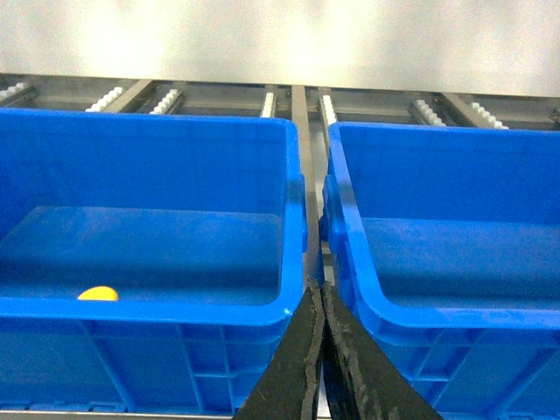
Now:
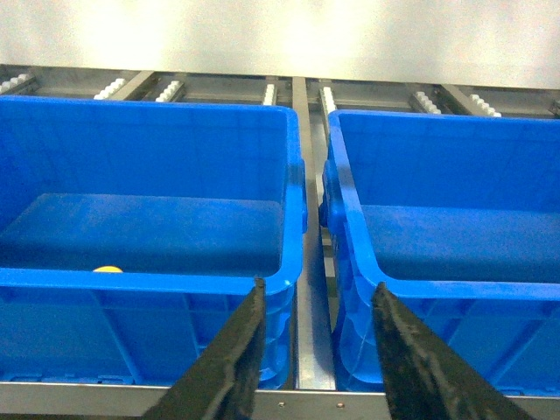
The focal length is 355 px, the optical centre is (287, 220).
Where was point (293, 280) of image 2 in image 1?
[293, 308]
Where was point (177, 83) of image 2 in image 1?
[175, 92]
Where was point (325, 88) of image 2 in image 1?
[325, 97]
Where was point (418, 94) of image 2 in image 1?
[418, 102]
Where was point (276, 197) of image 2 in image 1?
[275, 210]
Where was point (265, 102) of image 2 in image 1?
[264, 112]
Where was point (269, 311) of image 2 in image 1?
[267, 339]
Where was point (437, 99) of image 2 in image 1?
[437, 107]
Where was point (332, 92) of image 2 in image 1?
[331, 100]
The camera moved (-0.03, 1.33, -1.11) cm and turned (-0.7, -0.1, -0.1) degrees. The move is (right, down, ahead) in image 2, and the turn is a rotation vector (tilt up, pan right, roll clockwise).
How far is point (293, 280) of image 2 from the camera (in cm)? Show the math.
Same point in image 1: (293, 308)
Lens distortion: small
Corrected for the turn = (293, 308) rotated by (0.7, 0.1, 0.1) degrees = (293, 303)
Parallax in y = 303 − 280 = 23 px
Pixels from centre = 303 − 220 = 83 px
Depth = (focal length × move down − pixels from centre × move ahead) / parallax = (355 × 1.33 − 83 × (-1.11)) / 23 = (472.15 − (-92.13)) / 23 = 564.28 / 23 = 24.5 cm
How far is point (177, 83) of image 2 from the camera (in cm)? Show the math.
Same point in image 1: (175, 92)
Lens distortion: small
Corrected for the turn = (175, 92) rotated by (0.7, 0.1, 0.1) degrees = (175, 87)
Parallax in y = 87 − 83 = 4 px, too small to triangulate
Depth by eye ≈ 101.3 cm
